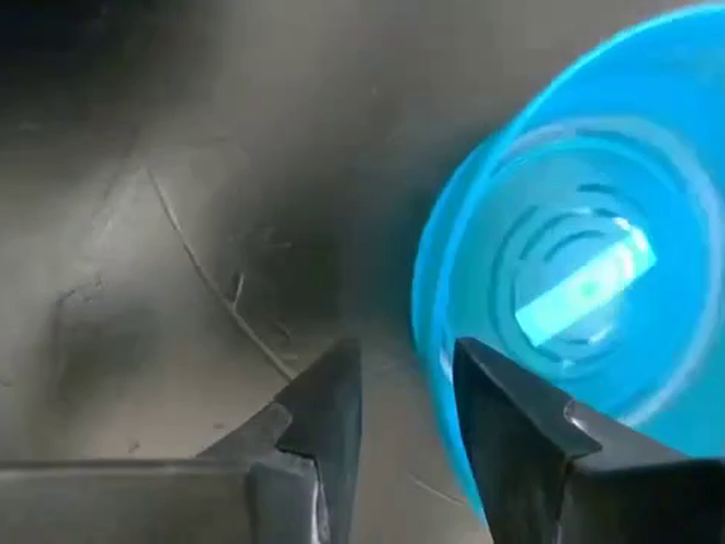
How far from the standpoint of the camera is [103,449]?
123 mm

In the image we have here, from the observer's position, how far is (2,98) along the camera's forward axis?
4.09 inches

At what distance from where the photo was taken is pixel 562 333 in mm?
143

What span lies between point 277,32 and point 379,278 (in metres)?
0.067

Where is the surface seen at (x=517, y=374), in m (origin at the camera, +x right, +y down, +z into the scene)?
(0.027, 0.018, 0.085)

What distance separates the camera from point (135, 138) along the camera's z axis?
0.113m

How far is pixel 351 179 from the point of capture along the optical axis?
13.0cm

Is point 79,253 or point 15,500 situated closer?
point 15,500

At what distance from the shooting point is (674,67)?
11.2 centimetres

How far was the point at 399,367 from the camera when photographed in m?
0.144

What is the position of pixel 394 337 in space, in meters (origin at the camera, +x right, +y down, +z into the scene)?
(0.009, 0.019, 0.142)

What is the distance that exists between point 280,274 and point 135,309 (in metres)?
0.036

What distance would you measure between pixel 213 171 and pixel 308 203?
0.082 ft

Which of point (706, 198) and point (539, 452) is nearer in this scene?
point (539, 452)

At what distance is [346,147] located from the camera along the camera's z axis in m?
0.128

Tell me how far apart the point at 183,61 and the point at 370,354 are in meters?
0.089

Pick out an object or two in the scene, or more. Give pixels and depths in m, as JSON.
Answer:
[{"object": "small cyan-teal bowl", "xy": [617, 259], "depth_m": 0.146}]
